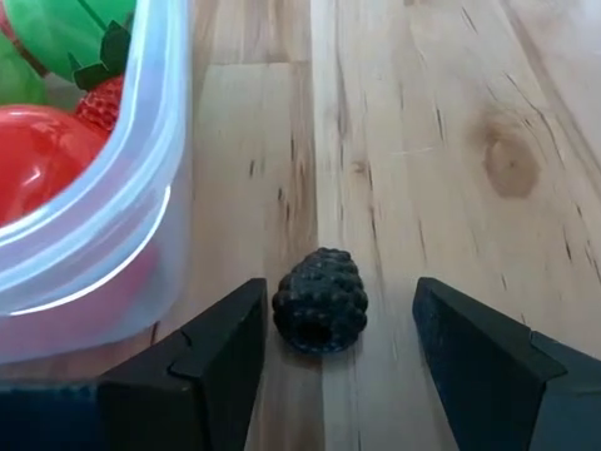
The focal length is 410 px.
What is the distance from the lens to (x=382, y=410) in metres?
0.10

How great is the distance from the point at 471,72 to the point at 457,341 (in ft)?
0.39

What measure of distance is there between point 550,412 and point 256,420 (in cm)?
6.4

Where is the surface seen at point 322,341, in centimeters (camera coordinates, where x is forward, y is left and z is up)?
(9.8, -0.5, -2.8)

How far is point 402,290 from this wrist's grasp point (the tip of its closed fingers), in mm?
15

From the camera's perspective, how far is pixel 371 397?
0.319ft

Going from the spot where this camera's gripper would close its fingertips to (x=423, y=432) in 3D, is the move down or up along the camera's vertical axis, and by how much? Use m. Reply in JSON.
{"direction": "down", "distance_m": 0.028}

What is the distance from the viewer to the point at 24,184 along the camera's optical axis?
81 mm

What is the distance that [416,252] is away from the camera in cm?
11.8

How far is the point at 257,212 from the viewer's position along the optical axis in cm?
12.8

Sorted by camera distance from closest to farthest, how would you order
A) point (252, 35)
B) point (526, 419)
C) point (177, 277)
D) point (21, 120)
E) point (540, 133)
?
point (526, 419) → point (21, 120) → point (177, 277) → point (540, 133) → point (252, 35)

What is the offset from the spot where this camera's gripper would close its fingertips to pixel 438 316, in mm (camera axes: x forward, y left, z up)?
(-18, -18, 0)

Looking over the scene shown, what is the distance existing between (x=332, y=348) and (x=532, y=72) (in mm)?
137

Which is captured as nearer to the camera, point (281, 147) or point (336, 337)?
point (336, 337)

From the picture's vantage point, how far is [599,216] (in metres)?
0.12

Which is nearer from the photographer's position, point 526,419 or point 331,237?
point 526,419

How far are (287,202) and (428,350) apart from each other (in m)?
0.06

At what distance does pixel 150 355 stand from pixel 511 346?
60 millimetres

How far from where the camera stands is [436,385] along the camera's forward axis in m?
0.09

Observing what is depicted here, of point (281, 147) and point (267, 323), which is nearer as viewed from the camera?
point (267, 323)

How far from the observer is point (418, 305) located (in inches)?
4.08

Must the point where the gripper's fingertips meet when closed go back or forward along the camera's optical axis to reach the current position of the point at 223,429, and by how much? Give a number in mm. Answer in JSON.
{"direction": "back", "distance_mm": 40}

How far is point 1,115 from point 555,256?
0.14 m

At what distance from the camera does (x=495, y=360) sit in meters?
0.07

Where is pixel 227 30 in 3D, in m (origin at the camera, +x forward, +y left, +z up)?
(0.181, 0.032, 0.086)

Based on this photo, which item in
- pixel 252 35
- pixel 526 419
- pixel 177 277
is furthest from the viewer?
pixel 252 35

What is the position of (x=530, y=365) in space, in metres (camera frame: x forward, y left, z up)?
(0.061, -0.036, -0.022)
